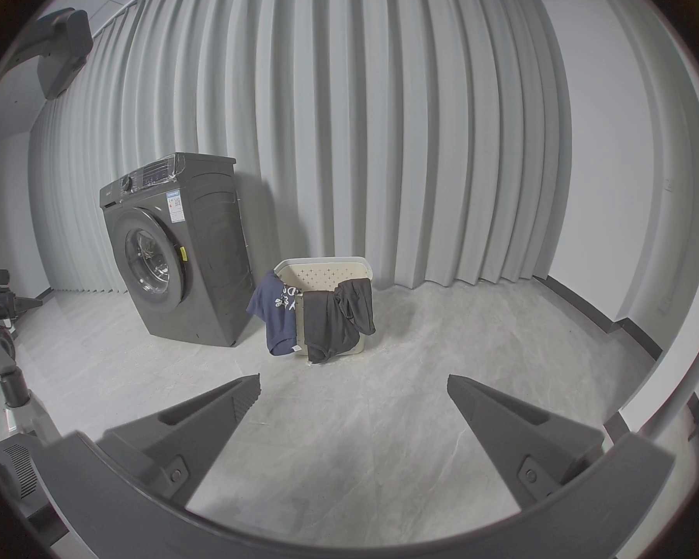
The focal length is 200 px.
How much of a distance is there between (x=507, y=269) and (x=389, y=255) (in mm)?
973

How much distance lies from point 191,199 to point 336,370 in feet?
2.78

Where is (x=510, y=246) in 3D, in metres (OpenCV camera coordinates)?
(1.176, -0.233, 1.230)

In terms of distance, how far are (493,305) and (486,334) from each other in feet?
1.09

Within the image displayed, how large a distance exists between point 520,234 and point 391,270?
1000 mm

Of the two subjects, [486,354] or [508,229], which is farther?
[508,229]

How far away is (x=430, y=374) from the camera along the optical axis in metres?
0.72

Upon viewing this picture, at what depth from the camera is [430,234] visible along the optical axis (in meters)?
1.23

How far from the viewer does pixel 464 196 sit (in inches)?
40.50

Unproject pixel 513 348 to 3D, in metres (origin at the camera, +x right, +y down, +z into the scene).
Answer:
(0.785, 0.336, 0.779)

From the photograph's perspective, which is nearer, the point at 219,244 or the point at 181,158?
the point at 181,158

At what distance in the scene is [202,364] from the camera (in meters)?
0.75

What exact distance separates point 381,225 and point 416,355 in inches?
28.13

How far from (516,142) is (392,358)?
4.786 ft

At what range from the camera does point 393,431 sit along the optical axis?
53.4 cm

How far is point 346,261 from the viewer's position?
0.90 meters

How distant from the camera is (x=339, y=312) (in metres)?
0.68

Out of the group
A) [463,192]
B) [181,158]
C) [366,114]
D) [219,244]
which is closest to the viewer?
[181,158]

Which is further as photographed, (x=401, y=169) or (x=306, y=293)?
(x=401, y=169)

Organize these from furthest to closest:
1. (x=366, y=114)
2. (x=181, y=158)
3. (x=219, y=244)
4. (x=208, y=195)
(x=366, y=114)
(x=219, y=244)
(x=208, y=195)
(x=181, y=158)

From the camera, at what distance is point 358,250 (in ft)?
3.96

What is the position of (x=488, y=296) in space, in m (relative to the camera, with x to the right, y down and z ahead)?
(0.938, 0.119, 1.210)

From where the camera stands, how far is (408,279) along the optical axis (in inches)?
50.67
